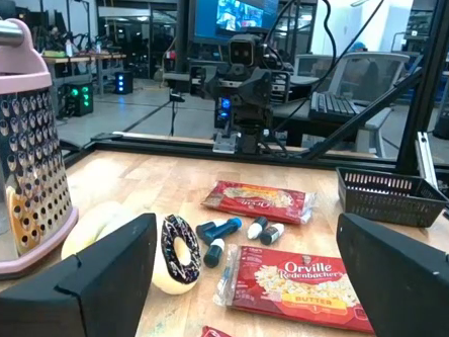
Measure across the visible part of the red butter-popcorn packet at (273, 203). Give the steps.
Actual size ≈ 17.1 cm
Opposite edges: (208, 195), (310, 209)
Size in the image = sqrt((310 - 208)^2 + (209 - 195)^2) = 103 px
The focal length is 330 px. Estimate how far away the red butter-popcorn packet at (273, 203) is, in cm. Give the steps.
Distance = focal length * actual size / size in the image = 330 * 17.1 / 103 = 54.8 cm
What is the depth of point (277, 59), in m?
0.608
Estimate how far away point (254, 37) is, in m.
0.585
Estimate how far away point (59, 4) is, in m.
4.563
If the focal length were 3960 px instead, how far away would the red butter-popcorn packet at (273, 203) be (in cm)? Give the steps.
Distance = focal length * actual size / size in the image = 3960 * 17.1 / 103 = 657.4 cm
